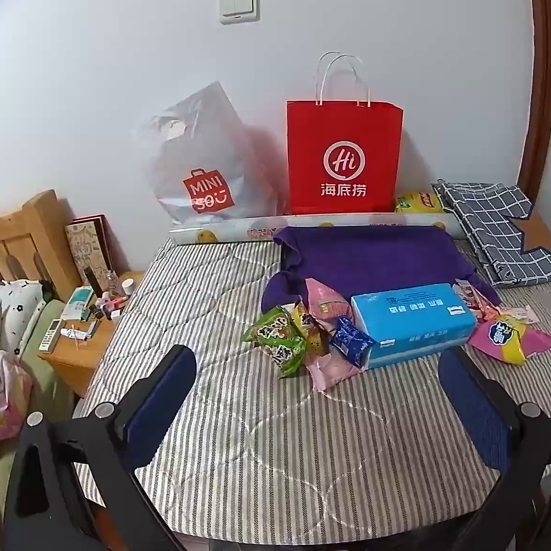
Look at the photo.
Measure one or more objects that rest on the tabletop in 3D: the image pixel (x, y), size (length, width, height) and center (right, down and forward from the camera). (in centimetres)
green snack bag: [274, 331], [6.9, 6.2, 6.7], [0.9, 8.4, 34.7] cm

